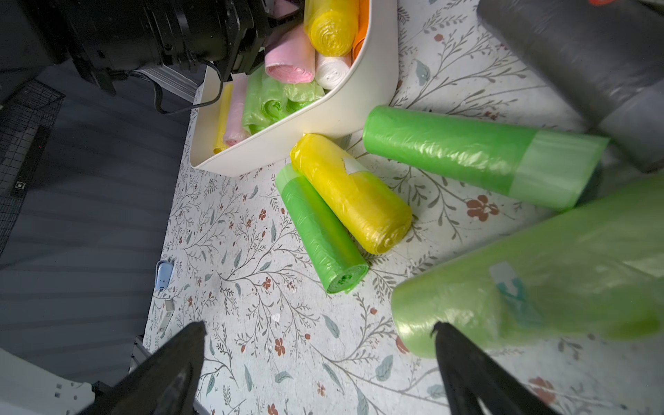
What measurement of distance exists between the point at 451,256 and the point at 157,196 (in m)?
0.798

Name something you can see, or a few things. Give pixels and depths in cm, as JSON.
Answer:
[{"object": "grey roll", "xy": [574, 54], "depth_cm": 13.1}, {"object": "pale green roll", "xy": [539, 287], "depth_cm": 11.0}, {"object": "yellow roll", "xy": [351, 193], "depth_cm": 19.8}, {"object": "bright green roll", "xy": [320, 233], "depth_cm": 22.0}]

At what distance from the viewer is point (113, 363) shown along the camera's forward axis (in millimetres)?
598

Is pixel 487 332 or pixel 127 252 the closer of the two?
pixel 487 332

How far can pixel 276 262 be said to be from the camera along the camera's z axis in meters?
0.315

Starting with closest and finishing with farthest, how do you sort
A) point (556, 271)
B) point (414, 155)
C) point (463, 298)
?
1. point (556, 271)
2. point (463, 298)
3. point (414, 155)

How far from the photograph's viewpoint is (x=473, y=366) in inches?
2.85

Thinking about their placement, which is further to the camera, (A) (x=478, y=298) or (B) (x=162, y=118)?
(B) (x=162, y=118)

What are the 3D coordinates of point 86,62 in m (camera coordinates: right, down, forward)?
(-0.168, -0.094, 0.167)

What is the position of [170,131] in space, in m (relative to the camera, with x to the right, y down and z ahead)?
(-0.486, -0.216, 0.750)

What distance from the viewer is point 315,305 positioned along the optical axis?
0.256m

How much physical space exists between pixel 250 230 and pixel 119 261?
0.509 meters

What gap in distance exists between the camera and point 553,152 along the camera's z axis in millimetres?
126

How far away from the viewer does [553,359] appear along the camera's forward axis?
0.135m

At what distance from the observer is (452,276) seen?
0.453 feet

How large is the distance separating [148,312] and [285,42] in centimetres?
76.4

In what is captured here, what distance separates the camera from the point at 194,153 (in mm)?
408

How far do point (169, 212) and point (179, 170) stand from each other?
130 millimetres
